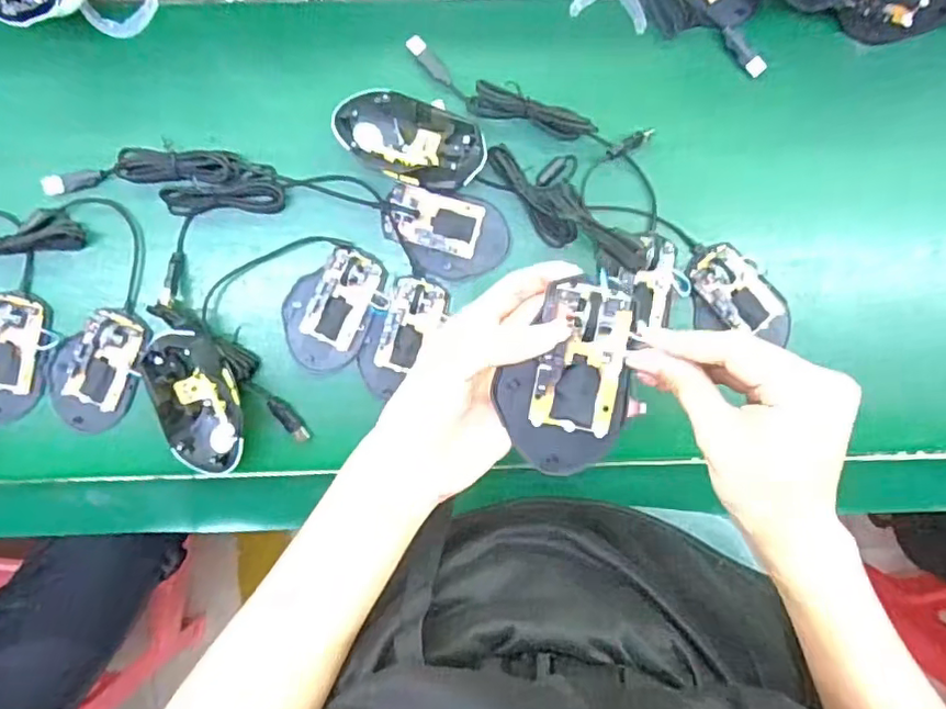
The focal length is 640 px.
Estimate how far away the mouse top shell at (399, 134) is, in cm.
51.8
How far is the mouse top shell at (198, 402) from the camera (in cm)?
54.0
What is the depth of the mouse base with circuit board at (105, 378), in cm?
54.7
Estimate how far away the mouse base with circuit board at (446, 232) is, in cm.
54.4
